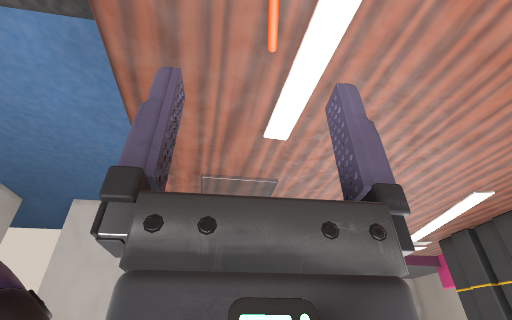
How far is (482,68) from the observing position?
412 millimetres

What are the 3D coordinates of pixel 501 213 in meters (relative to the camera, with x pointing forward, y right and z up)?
(0.930, 0.852, -0.186)

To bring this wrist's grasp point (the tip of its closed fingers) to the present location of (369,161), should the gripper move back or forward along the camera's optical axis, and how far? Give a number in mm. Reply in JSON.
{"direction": "back", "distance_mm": 29}

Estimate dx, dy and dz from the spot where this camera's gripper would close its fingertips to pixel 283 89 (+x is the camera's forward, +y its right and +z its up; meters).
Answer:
(0.307, 0.043, 0.081)

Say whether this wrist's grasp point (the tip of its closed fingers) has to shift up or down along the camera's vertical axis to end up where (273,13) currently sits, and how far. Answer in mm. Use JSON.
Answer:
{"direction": "up", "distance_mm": 144}

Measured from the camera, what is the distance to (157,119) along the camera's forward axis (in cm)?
9.7

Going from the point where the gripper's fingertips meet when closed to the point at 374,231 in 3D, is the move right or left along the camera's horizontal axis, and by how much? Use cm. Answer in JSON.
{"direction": "right", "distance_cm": 3.0}

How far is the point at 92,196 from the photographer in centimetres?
254.8

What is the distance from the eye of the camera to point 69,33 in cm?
116.9

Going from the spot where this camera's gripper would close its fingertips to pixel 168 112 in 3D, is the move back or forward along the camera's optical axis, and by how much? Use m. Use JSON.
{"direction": "back", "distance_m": 0.026}

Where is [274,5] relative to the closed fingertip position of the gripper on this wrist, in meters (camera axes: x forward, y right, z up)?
(0.190, 0.021, 0.149)

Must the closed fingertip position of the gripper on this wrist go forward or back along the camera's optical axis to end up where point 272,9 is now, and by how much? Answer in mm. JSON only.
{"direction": "forward", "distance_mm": 194}

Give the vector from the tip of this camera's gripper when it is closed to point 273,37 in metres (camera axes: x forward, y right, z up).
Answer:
(0.224, 0.022, 0.127)

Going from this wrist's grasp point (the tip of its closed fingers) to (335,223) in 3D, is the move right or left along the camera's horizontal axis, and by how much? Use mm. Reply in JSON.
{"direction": "right", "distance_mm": 20}

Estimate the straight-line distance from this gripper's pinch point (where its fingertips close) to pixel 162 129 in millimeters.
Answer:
51

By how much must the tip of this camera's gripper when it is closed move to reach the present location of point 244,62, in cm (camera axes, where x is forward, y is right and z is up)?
(27.1, -1.8, 11.1)

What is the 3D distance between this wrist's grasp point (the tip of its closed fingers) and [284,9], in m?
0.260

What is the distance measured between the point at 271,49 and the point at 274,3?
6.1 centimetres
